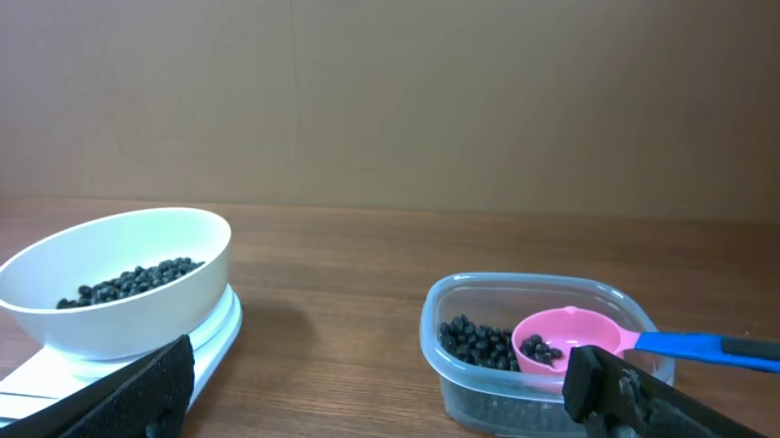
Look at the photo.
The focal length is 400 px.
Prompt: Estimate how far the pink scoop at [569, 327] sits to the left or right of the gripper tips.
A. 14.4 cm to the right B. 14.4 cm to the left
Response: A

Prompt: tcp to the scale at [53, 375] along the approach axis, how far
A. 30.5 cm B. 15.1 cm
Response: B

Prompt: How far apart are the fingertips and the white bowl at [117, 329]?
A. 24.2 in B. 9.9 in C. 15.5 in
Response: B

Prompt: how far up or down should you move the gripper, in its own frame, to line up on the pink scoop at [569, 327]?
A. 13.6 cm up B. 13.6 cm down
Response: B

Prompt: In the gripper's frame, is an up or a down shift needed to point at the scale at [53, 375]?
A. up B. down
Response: B

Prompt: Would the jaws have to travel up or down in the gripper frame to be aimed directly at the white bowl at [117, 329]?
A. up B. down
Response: B

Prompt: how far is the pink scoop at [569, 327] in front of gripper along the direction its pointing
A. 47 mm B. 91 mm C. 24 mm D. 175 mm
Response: D

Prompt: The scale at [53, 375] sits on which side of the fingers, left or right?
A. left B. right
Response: A

